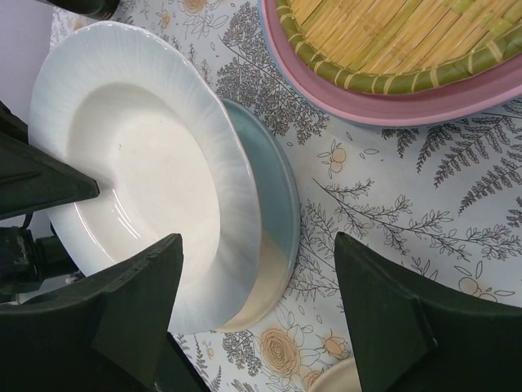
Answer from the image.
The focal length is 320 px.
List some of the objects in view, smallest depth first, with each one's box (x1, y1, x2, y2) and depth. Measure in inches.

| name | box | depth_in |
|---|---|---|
| pink plate | [259, 0, 522, 127] | 4.8 |
| woven bamboo basket | [272, 0, 522, 94] | 6.5 |
| light blue plate | [222, 99, 300, 285] | 9.3 |

